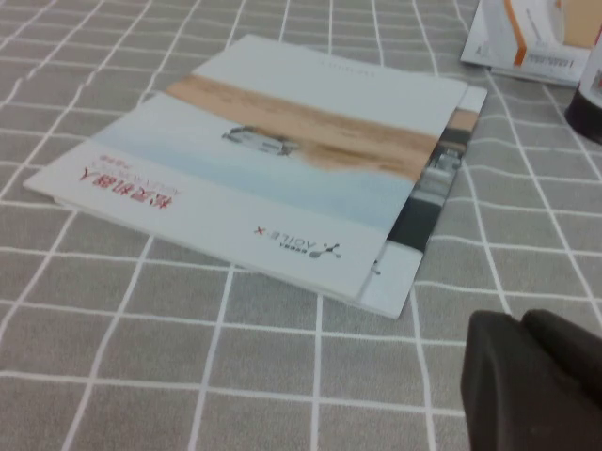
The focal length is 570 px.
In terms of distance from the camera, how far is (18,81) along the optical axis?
478mm

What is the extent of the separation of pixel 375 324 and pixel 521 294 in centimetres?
8.6

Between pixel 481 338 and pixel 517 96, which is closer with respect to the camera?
pixel 481 338

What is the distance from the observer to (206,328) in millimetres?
281

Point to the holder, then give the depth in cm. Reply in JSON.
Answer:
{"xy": [589, 101], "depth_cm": 44.3}

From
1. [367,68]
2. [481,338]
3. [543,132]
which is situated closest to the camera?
[481,338]

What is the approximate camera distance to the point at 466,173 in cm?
40.0

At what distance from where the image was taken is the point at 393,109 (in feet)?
1.521

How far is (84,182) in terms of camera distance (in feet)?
1.206

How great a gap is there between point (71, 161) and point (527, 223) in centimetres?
30.0

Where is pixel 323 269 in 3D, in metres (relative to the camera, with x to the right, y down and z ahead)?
(0.015, 0.020, 0.313)

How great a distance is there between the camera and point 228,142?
0.413 meters

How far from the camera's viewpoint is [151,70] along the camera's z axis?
505mm

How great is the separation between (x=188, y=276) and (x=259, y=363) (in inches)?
2.72

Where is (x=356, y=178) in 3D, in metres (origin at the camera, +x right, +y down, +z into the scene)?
(0.042, -0.037, 0.384)

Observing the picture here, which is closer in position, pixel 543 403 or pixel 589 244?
pixel 543 403

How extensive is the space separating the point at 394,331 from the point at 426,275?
47 millimetres

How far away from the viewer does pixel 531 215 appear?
36.6 centimetres
